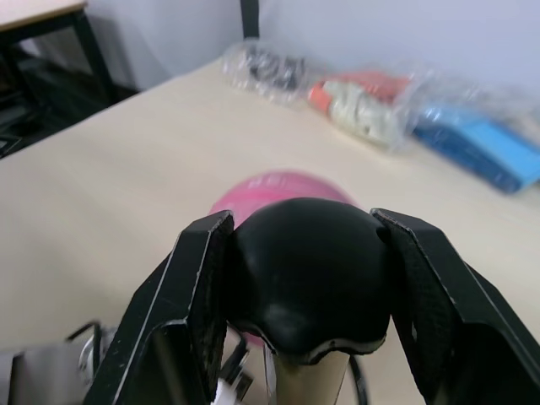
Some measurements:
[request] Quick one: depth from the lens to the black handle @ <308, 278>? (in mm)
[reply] around 70 millimetres
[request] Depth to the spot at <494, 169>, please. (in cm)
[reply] around 50 centimetres
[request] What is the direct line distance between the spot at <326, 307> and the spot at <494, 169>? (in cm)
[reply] around 54 centimetres
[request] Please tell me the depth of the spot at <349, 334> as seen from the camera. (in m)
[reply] around 0.07 metres
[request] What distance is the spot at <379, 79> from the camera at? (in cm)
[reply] around 66 centimetres
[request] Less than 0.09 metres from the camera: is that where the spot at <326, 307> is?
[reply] yes
